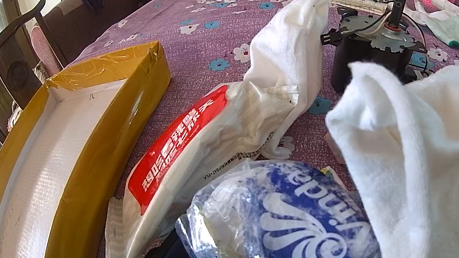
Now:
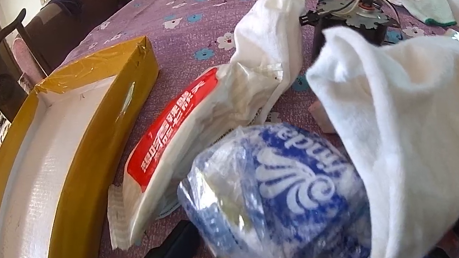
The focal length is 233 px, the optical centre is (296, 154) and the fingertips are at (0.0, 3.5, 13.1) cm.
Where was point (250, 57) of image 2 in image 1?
[265, 75]
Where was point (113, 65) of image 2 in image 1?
[123, 69]
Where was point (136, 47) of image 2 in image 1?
[147, 53]
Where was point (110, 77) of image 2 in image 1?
[119, 80]
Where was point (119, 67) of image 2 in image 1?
[129, 72]
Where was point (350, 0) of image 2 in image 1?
[375, 18]
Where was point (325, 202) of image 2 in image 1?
out of view
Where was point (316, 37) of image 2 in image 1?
[337, 56]
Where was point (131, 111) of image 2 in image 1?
[138, 120]
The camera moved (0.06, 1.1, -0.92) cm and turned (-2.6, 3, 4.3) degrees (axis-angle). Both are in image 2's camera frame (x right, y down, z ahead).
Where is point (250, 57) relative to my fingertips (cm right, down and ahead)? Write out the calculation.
Same point in image 1: (265, 75)
Lens distortion: small
Without the rotation = (265, 75) rotated by (2.6, -3, -4.3) degrees = (245, 65)
Disparity in y = 65 - 57 = 8 px, too small to triangulate
Depth by eye ≈ 13.7 cm
Right of the camera ≈ -3.0 cm
Down from the camera ≈ -6.2 cm
From the fingertips = (right, down, depth) - fingertips = (-3.0, -6.2, 13.7) - (0.0, 3.5, 13.1) = (-3.0, -9.7, 0.6) cm
Between the fingers? no
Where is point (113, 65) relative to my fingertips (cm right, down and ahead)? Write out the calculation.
Same point in image 1: (123, 69)
Lens distortion: too large to triangulate
Depth by eye ≈ 17.4 cm
Right of the camera ≈ -19.3 cm
Down from the camera ≈ -9.4 cm
From the fingertips = (right, down, depth) - fingertips = (-19.3, -9.4, 17.4) - (0.0, 3.5, 13.1) = (-19.3, -12.9, 4.3) cm
Between the fingers? no
